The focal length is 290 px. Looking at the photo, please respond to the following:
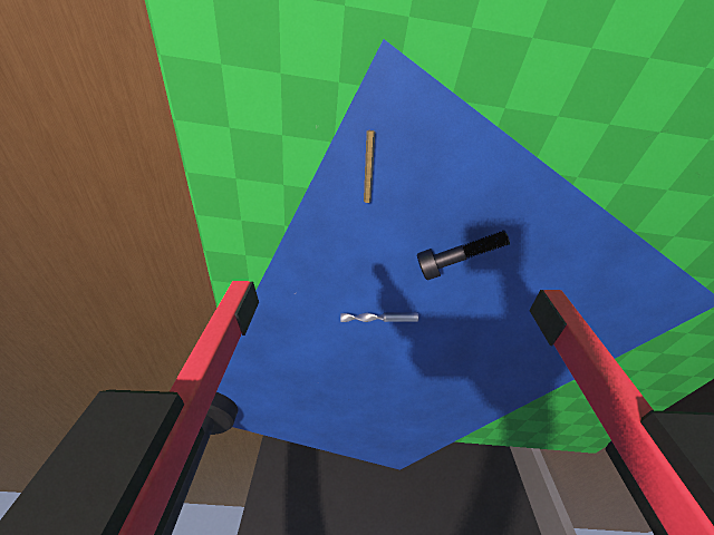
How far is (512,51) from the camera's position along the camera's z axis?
15.6 centimetres

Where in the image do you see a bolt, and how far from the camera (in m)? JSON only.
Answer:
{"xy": [459, 253], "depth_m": 0.214}

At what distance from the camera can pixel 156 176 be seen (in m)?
1.05

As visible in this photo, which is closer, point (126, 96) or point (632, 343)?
point (632, 343)

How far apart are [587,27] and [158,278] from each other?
1.59 metres

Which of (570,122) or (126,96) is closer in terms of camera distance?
(570,122)

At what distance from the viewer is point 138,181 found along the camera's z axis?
105.8 centimetres

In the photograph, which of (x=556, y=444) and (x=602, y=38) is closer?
(x=602, y=38)

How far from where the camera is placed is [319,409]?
394 mm

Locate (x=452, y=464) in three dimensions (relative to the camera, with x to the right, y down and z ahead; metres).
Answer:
(0.213, 0.439, 0.648)

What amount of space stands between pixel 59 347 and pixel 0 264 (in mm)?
610

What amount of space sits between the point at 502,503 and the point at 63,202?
5.551 feet

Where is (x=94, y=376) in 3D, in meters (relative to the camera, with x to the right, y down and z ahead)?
(-1.683, 0.697, 1.861)

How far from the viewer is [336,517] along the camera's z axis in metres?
0.55

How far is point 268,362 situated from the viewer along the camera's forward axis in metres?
0.33

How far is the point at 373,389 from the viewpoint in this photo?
0.36 metres

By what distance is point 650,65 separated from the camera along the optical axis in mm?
158

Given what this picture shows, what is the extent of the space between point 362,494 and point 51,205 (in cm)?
148.4
